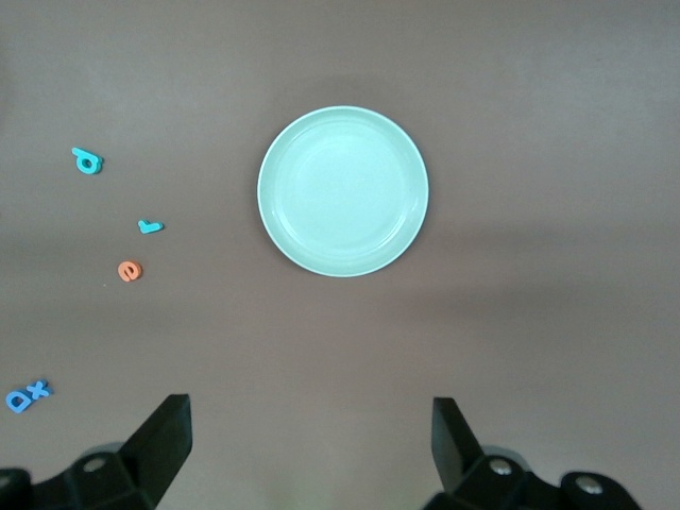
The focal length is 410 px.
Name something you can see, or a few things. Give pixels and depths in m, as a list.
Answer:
- green plate (342,191): 0.498 m

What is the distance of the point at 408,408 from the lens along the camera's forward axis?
0.573m

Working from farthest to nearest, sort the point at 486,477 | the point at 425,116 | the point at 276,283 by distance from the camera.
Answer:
the point at 276,283 → the point at 425,116 → the point at 486,477

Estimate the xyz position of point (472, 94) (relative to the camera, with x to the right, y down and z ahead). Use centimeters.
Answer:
(15.0, -18.8, 47.4)

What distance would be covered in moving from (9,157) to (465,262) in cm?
57.3

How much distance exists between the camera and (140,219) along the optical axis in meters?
0.509

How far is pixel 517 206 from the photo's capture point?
505 millimetres

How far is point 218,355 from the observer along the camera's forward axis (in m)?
0.555

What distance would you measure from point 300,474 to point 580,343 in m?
0.436

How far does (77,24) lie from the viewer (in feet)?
1.492

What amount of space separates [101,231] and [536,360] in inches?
23.33

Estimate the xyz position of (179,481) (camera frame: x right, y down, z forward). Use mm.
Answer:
(-243, 335, 606)

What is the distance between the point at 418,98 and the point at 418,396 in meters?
0.390

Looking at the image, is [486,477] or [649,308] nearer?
[486,477]

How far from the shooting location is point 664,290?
53.0cm

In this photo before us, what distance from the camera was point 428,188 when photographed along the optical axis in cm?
49.9

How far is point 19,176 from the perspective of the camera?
0.496 m

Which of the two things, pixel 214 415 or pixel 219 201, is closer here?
pixel 219 201
